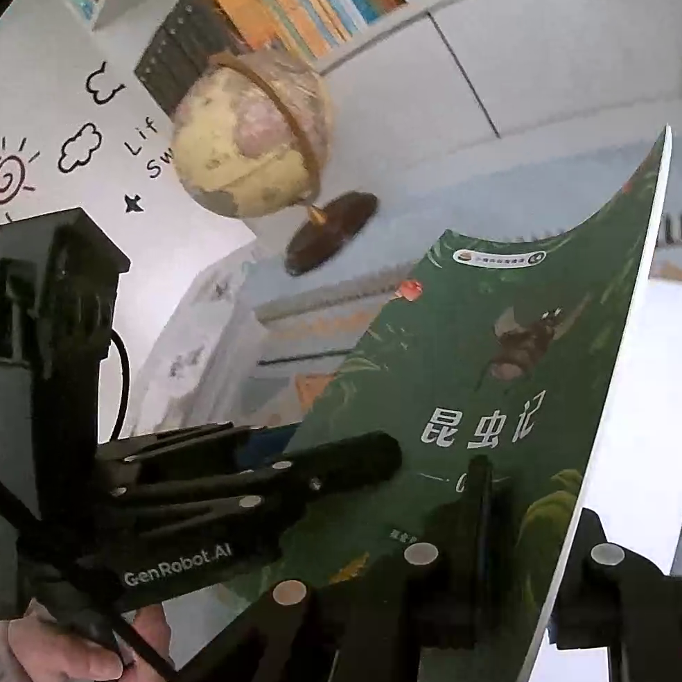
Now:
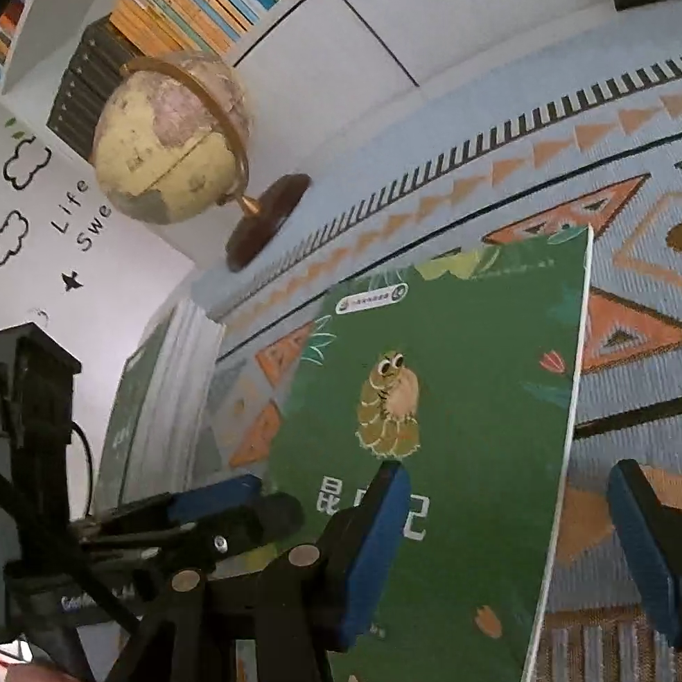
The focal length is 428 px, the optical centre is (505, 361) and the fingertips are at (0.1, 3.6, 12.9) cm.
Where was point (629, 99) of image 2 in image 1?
[677, 251]
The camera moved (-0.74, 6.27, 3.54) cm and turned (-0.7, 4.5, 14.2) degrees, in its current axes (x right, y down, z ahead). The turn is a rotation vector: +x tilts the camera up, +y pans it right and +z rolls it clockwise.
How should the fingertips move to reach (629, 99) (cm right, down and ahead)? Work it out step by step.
In image 1: (677, 251)
Lens distortion: too large to triangulate
Depth by eye ≈ 20.8 cm
Right of the camera ≈ 7.2 cm
Down from the camera ≈ -15.3 cm
Offset = (right, down, depth) − fingertips = (7.2, -15.3, 20.8) − (0.1, 3.6, 12.9) = (7.1, -18.9, 7.9) cm
If I closed now, would that point be between the fingertips? no
